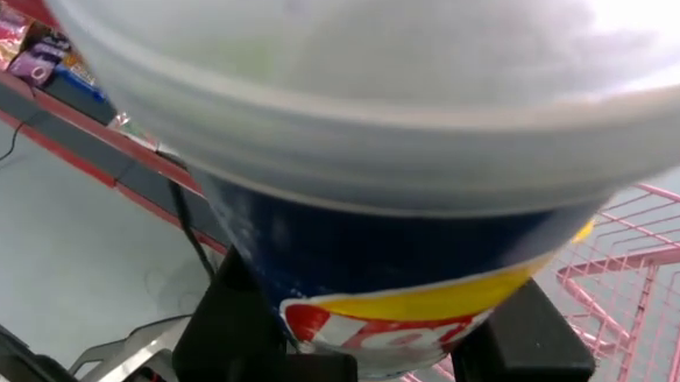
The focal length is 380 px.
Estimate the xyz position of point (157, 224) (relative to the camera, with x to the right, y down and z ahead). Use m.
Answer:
(-0.585, 0.107, 1.209)

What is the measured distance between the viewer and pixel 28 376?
1.192ft

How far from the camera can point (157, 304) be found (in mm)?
1132

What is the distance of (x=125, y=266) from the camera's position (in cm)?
117.7

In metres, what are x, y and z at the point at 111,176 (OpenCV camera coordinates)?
(-0.720, -0.046, 1.179)

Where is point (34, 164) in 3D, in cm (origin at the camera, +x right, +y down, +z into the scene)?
(-107.9, -9.3, 131.1)

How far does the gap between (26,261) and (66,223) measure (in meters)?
0.17

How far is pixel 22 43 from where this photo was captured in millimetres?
863

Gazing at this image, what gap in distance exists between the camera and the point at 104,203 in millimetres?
1246

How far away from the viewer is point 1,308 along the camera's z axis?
1.14 m

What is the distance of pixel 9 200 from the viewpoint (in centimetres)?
127.2

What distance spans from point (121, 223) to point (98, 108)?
1.774 ft

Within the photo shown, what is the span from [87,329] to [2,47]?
79.3 cm

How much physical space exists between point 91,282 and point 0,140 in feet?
2.25

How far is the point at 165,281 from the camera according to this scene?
1.15m

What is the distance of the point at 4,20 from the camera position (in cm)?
88.8

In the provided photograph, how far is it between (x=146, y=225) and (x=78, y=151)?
12.92 inches

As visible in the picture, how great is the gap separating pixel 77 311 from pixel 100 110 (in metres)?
0.70
